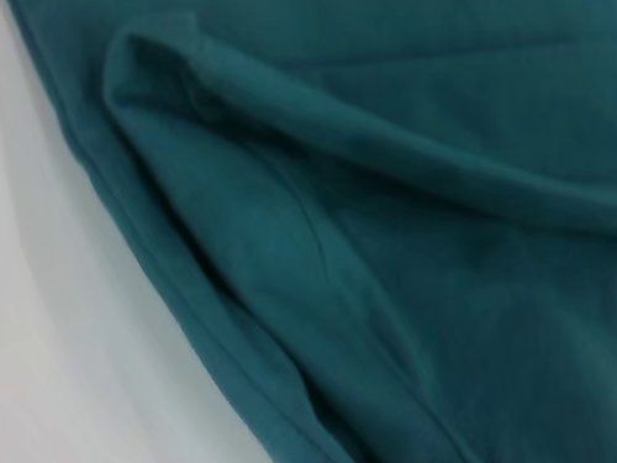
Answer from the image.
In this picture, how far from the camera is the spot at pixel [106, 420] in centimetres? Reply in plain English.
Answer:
19.8cm.
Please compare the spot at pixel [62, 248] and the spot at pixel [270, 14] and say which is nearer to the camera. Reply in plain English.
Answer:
The closer one is the spot at pixel [62, 248].
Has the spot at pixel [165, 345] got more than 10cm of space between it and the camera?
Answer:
yep
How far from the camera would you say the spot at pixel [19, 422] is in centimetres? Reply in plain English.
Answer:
Roughly 19.1cm.
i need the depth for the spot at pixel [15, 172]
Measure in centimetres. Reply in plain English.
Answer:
Around 20.8cm.
